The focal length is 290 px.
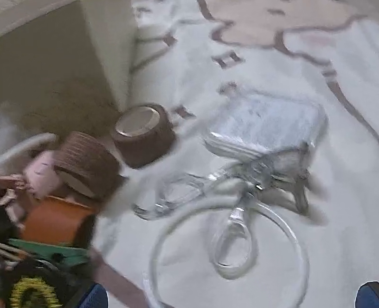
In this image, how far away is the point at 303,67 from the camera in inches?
9.84

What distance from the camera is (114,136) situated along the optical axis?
0.191 m

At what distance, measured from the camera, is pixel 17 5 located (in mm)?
352

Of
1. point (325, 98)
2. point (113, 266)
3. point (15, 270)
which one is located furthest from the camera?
point (325, 98)

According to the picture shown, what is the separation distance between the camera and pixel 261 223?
146 mm

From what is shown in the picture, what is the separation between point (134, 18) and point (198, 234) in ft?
1.179

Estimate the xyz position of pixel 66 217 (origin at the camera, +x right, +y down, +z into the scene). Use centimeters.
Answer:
(-7.3, 3.4, 15.9)

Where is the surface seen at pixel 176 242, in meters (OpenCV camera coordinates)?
(-0.008, 0.046, 0.148)

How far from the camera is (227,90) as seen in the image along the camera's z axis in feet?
0.796

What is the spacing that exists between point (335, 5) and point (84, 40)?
36.0 centimetres

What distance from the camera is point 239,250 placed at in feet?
0.452

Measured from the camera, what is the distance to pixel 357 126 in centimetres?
18.4

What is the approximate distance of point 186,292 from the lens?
5.04 inches

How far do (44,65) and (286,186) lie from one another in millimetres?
180

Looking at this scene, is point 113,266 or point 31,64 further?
point 31,64

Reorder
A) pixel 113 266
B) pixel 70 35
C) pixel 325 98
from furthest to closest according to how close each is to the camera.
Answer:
pixel 325 98 → pixel 70 35 → pixel 113 266

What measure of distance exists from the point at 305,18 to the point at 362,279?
0.340 m

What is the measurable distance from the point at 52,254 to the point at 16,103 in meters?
0.124

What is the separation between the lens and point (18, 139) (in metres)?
0.188

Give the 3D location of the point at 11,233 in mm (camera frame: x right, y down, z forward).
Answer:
(-116, 44, 158)

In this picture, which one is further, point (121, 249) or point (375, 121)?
point (375, 121)

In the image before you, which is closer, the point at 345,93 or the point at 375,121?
the point at 375,121

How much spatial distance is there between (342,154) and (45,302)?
188mm
